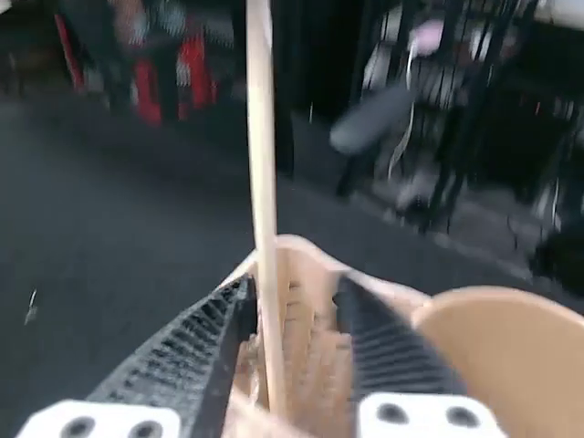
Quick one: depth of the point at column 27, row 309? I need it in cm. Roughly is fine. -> 34
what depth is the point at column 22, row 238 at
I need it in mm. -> 391
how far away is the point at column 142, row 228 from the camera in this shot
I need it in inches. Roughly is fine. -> 16
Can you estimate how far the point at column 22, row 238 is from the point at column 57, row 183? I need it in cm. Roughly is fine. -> 8
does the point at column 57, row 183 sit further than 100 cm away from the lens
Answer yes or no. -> No.
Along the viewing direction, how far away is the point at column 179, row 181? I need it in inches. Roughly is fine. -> 18
